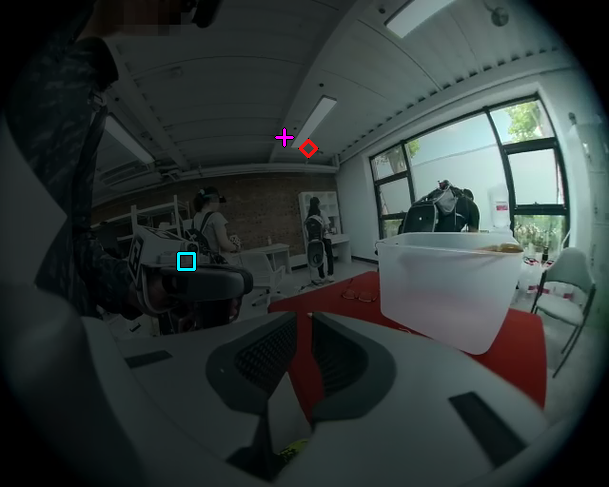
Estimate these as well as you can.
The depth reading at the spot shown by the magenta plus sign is 2.6 m.
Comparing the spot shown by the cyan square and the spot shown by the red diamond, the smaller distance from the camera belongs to the spot shown by the cyan square.
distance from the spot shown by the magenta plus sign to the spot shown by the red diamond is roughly 0.8 m
